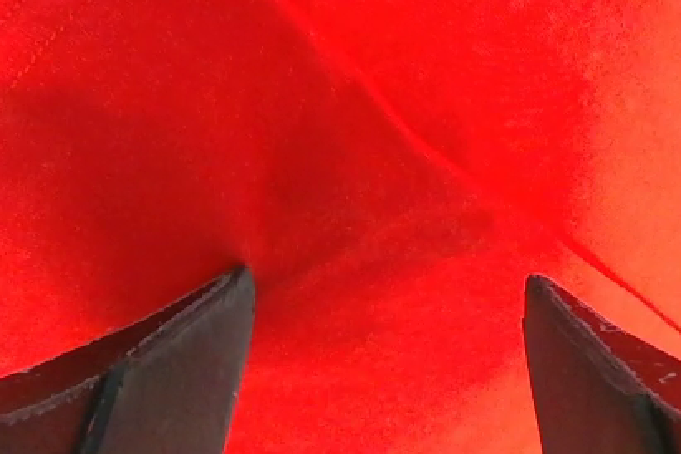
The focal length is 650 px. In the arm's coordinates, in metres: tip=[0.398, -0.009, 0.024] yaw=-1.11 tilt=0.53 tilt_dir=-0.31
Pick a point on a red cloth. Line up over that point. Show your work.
Red cloth: pixel (401, 60)
Going straight down, the gripper lands at: (367, 261)
Error right in the image ≈ 0.010 m
Error up in the image ≈ 0.049 m
Image right, in the arm's axes = (cos(yaw), sin(yaw)) = (cos(-1.11), sin(-1.11)) = (0.445, -0.896)
Image up, in the arm's axes = (-sin(yaw), cos(yaw)) = (0.896, 0.445)
Move = error right · image right + error up · image up = 0.010 · (0.445, -0.896) + 0.049 · (0.896, 0.445) = (0.048, 0.013) m
Target = tip + move = (0.398, -0.009) + (0.048, 0.013) = (0.446, 0.004) m
Distance to move = √(0.048² + 0.013²) = 0.050 m
Already lined up (within 0.02 m)? 0.050 ≥ 0.02, so no
